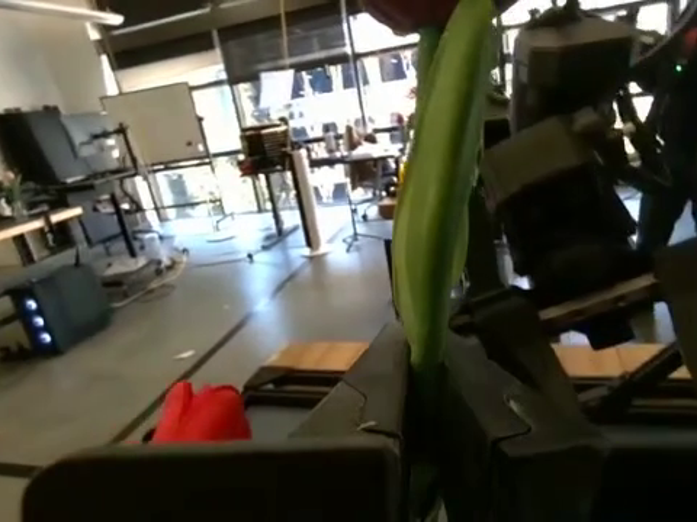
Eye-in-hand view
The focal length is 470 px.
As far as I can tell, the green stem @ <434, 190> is 0.3 feet from the camera.
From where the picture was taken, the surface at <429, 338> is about 0.3 feet away.
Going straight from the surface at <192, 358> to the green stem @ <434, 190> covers 9.4 feet.
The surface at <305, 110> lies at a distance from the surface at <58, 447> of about 11.6 feet.
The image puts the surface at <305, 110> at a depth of 15.3 feet.
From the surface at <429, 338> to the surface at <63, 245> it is 12.9 feet.
